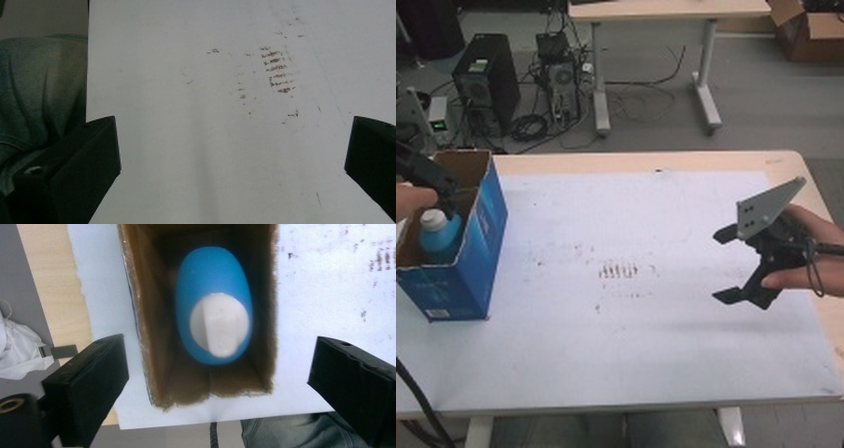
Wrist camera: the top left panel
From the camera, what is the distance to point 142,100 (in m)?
0.290

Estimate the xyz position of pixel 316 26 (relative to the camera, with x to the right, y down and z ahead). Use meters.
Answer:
(0.171, -0.124, 0.340)

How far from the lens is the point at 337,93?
0.979 ft

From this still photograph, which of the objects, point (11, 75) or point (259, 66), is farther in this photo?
point (11, 75)

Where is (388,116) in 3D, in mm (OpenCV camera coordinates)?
(237, 6, 287)

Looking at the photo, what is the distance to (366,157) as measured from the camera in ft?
0.273

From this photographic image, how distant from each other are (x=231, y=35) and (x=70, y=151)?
0.970ft

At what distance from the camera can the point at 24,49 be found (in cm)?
42.2

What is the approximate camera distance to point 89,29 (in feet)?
1.082

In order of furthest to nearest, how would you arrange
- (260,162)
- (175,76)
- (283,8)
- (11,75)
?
(11,75) > (283,8) > (175,76) > (260,162)

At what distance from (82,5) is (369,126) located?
1.380m

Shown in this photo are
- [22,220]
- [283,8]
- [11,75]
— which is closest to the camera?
[22,220]

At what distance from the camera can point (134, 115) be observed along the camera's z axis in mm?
283

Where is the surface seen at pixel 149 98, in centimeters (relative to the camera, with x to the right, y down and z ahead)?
(-5.6, -1.6, 29.1)

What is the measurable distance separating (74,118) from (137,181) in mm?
264

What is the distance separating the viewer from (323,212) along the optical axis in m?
0.243

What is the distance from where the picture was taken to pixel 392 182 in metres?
0.073

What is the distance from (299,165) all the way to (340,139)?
2.45 inches

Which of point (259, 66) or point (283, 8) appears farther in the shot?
point (283, 8)

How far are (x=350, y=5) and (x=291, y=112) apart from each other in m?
0.218

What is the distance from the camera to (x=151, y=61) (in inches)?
12.29

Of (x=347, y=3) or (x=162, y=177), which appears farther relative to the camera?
(x=347, y=3)

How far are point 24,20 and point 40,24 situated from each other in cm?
8.1
